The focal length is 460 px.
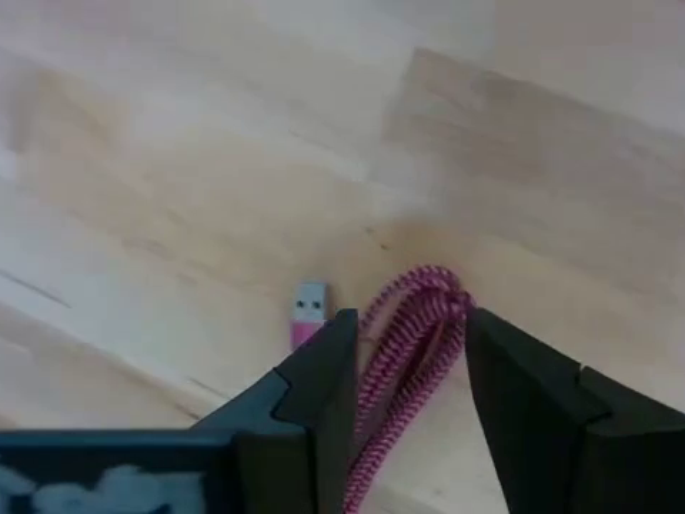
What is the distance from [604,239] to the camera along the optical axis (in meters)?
0.126

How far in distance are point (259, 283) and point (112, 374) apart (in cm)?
7.0

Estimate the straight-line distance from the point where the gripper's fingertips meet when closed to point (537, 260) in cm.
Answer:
4.8

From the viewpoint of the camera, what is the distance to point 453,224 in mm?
137

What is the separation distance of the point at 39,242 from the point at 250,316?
0.279ft

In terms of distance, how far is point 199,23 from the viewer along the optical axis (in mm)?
148

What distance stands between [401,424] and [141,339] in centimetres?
9.6

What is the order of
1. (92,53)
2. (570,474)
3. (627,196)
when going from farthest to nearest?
1. (92,53)
2. (627,196)
3. (570,474)

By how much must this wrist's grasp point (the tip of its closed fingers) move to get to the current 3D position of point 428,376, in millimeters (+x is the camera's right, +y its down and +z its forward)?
(7, 18, 31)

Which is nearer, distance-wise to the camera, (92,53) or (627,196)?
(627,196)

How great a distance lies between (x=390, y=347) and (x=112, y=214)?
0.106 meters

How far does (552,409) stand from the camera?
0.209ft

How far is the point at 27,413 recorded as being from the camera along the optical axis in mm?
191

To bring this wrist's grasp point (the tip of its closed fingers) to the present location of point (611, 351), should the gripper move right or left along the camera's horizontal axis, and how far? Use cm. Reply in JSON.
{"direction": "right", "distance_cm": 5.9}

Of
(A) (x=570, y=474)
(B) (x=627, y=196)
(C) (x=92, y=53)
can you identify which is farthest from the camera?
(C) (x=92, y=53)

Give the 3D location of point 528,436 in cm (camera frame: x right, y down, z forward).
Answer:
(3.0, 2.9, 7.2)

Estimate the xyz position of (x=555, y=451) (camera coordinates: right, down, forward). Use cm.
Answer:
(3.0, 2.8, 6.4)

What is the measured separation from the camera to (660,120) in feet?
0.387

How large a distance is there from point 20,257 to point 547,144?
0.187m

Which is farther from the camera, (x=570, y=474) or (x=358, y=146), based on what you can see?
(x=358, y=146)

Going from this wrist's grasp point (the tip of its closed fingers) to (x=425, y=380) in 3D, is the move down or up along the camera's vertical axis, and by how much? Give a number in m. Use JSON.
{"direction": "down", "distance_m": 0.019}

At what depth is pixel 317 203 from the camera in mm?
147

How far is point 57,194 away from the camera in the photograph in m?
0.172

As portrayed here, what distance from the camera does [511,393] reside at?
78mm

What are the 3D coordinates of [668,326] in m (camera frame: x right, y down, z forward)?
(0.093, 0.020, 0.125)
